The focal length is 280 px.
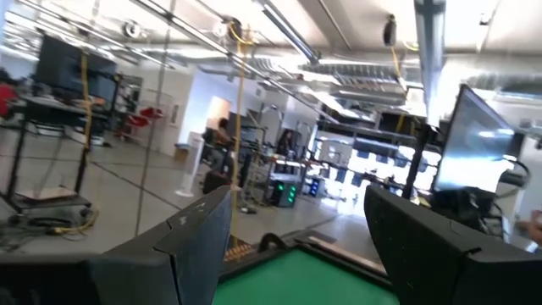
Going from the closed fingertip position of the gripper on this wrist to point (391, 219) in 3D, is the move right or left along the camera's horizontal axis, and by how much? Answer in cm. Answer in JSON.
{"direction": "right", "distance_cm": 2.7}

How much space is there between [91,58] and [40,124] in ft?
2.34

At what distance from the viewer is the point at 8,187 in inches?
90.15

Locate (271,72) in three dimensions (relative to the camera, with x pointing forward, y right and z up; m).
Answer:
(5.272, -0.035, 1.595)

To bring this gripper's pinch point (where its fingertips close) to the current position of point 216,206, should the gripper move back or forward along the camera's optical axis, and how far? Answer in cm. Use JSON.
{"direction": "back", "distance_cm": 2.3}

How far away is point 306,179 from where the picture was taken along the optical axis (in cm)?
534.6

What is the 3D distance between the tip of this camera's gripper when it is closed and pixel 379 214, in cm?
3.1

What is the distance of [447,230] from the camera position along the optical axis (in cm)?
6.9

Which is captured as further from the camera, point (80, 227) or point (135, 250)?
point (80, 227)

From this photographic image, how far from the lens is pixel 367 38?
3828 mm

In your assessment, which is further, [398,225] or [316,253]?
[316,253]

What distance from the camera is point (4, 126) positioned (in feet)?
9.46

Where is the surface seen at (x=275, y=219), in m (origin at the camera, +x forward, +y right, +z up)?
(3.972, 0.035, -0.918)

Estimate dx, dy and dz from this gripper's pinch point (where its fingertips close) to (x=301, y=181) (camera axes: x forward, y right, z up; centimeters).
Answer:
(494.8, 50.1, -46.3)

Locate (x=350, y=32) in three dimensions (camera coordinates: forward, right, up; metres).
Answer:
(3.809, 1.074, 1.714)

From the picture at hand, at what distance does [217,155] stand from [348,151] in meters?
2.45

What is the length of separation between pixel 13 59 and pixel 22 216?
3336 millimetres

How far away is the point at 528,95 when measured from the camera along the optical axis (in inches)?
132.12

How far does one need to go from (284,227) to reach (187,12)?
3717 mm

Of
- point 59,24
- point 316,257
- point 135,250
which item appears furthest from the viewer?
point 59,24

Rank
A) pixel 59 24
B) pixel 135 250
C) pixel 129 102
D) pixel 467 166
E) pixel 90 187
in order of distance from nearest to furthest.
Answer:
1. pixel 135 250
2. pixel 467 166
3. pixel 90 187
4. pixel 59 24
5. pixel 129 102

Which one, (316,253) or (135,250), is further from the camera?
(316,253)

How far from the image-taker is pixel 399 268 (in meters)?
0.08

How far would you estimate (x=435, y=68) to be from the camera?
3.19m

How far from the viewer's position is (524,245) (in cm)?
102.9

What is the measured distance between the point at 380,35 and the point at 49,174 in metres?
4.39

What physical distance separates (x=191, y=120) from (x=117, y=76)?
3035mm
